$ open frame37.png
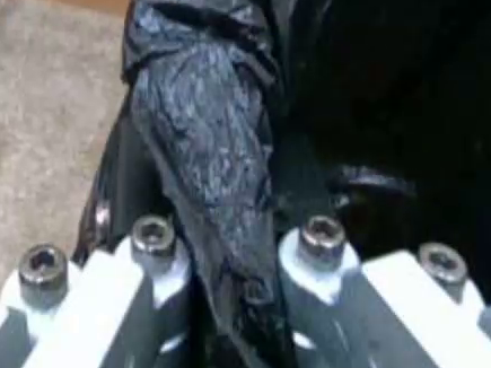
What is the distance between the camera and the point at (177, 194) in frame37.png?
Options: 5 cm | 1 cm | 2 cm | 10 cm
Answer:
10 cm
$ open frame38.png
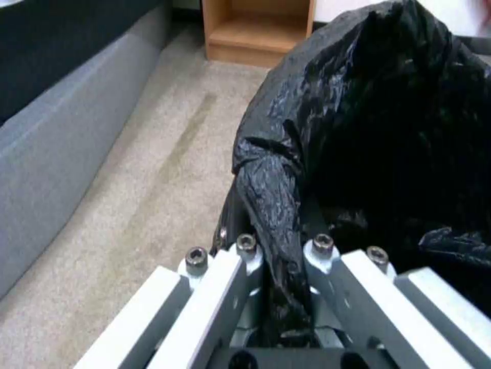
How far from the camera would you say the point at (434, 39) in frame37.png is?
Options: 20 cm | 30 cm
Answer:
20 cm
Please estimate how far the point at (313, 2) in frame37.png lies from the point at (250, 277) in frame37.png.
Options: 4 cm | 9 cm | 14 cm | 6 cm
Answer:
6 cm
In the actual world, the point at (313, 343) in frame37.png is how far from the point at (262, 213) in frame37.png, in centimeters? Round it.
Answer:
2 cm.
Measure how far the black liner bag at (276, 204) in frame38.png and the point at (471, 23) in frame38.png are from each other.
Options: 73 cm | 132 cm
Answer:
132 cm
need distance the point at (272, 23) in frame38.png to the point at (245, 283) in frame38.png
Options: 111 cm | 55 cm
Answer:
111 cm
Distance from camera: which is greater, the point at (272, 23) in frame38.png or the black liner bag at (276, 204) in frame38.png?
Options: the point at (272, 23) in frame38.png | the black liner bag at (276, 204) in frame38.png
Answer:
the point at (272, 23) in frame38.png
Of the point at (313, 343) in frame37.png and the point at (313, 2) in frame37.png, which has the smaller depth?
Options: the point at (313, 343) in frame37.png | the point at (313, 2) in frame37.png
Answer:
the point at (313, 343) in frame37.png
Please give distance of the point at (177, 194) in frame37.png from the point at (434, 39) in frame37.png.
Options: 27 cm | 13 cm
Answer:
13 cm
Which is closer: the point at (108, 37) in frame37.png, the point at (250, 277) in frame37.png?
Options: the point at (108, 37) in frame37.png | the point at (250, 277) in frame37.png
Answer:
the point at (250, 277) in frame37.png
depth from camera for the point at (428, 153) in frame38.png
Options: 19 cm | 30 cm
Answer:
19 cm
